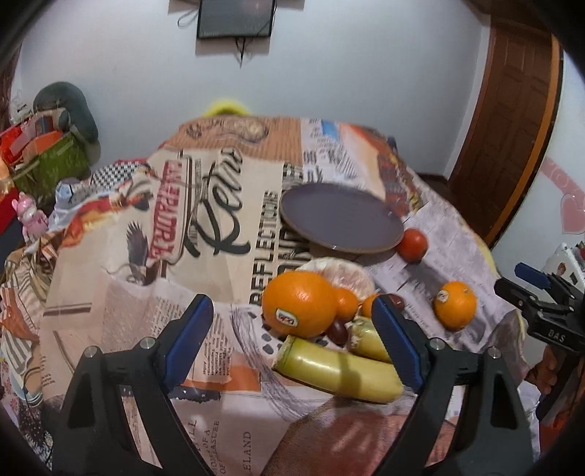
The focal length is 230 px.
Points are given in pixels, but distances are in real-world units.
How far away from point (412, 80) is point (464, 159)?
3.175 feet

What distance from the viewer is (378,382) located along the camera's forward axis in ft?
0.461

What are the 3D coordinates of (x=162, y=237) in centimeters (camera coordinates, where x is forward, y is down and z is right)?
(25.7, 0.2, -16.8)

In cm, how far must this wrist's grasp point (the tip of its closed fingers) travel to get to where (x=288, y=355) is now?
6.5

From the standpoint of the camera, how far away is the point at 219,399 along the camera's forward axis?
137mm

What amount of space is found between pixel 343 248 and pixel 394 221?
136 mm

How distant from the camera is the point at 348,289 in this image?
0.227 meters

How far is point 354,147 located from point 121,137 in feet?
4.480

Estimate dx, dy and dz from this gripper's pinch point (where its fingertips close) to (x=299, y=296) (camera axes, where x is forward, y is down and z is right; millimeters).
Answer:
(42, 12, 6)

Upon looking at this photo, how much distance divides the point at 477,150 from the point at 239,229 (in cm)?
224.4

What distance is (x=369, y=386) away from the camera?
0.460 ft

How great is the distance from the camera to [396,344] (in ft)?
0.255

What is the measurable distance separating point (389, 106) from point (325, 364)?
1700 millimetres

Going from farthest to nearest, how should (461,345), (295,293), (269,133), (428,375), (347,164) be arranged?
(269,133) → (347,164) → (461,345) → (295,293) → (428,375)

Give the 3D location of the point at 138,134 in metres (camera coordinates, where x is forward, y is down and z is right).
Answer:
(1.030, -0.621, -0.947)

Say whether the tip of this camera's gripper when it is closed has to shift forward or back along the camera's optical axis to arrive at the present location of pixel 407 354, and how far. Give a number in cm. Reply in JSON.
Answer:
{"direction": "back", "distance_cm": 6.3}

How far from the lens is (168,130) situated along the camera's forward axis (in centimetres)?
109.5

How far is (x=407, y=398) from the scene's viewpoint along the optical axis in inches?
5.69

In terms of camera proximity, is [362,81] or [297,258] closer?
[297,258]

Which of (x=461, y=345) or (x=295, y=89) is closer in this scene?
(x=461, y=345)

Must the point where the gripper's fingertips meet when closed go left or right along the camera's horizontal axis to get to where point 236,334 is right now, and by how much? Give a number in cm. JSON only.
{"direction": "left", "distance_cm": 5.3}

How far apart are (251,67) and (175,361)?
1364 millimetres

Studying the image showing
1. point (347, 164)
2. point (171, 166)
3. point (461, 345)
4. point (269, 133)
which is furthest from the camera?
point (269, 133)

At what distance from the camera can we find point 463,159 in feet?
5.321

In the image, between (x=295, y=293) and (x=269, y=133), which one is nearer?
(x=295, y=293)

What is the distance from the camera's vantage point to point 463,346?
0.633ft

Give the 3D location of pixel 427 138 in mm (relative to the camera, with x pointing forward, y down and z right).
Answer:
(1582, -853, 1182)
